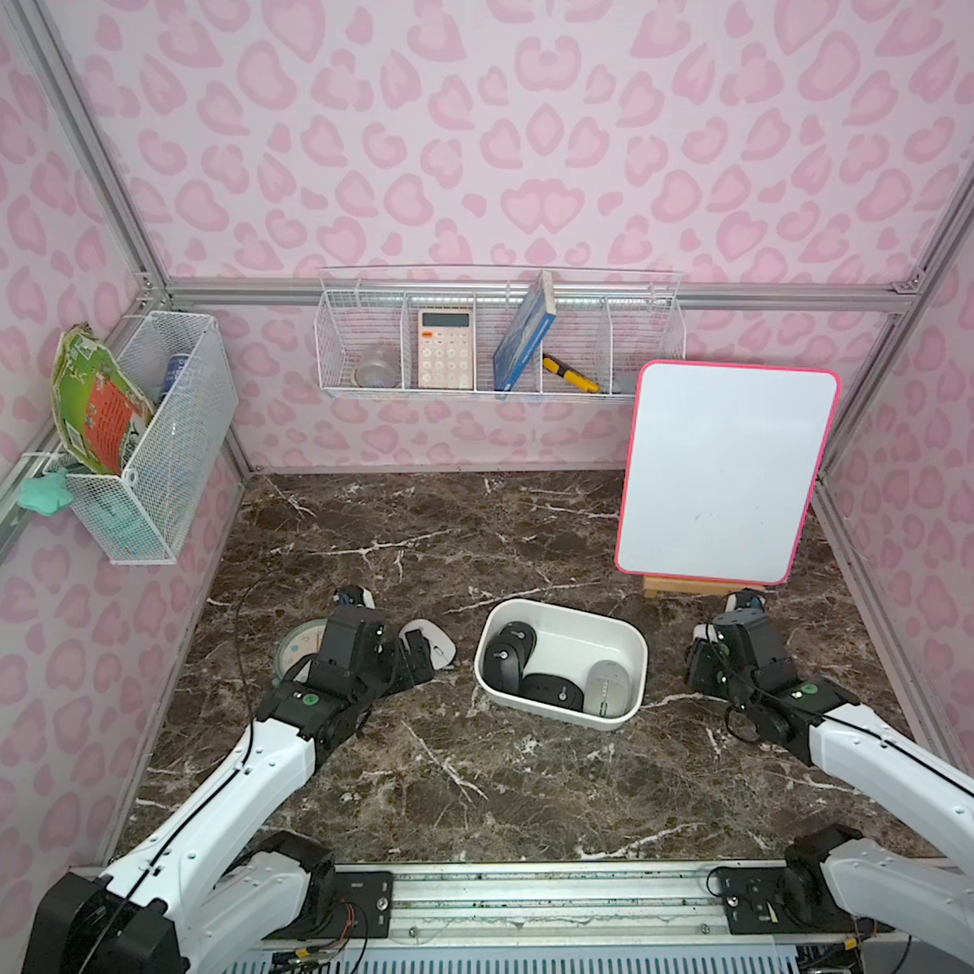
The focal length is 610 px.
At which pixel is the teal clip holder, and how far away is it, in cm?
(54, 497), 63.8 cm
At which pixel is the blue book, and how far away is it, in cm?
(515, 351), 92.7 cm
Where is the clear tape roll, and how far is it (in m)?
(371, 374), 0.992 m
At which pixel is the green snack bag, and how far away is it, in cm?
(96, 407), 75.1 cm
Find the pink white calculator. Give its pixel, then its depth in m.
(446, 342), 0.966 m
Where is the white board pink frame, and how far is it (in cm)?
(721, 473), 92.7 cm
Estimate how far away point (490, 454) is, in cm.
125.4
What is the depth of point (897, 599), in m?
1.068
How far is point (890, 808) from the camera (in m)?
0.526
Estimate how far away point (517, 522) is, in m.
1.152
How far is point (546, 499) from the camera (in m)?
1.181
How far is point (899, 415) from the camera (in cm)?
105.5
